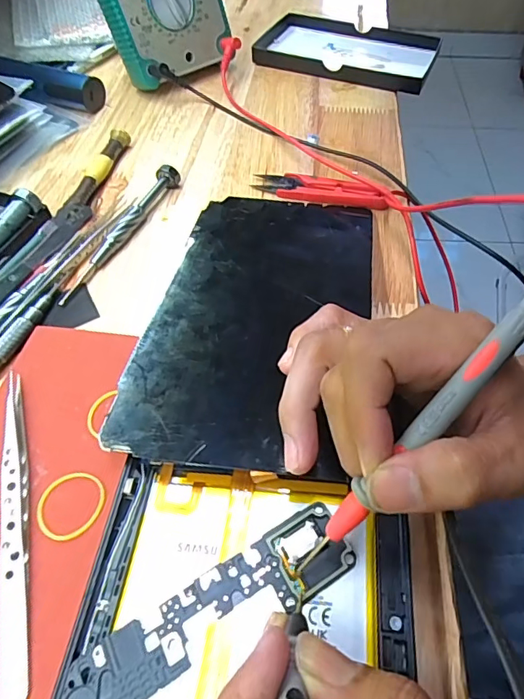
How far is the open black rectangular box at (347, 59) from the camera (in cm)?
49.9
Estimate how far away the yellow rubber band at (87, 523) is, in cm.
20.6
